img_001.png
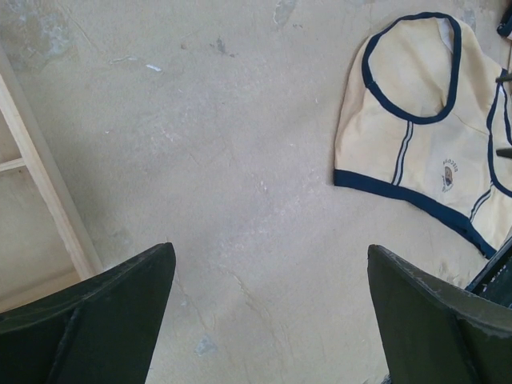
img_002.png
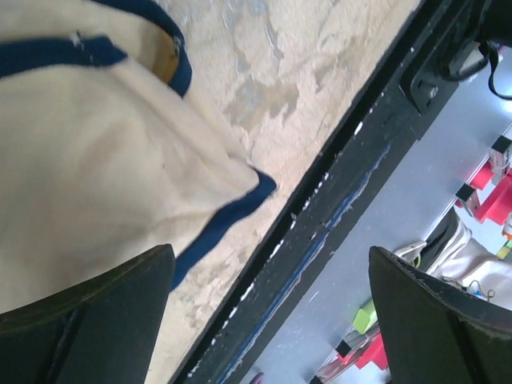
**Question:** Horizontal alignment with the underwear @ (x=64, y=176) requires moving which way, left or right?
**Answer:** left

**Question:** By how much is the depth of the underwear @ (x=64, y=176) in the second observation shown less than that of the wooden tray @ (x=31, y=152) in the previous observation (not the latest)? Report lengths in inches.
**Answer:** 1.8

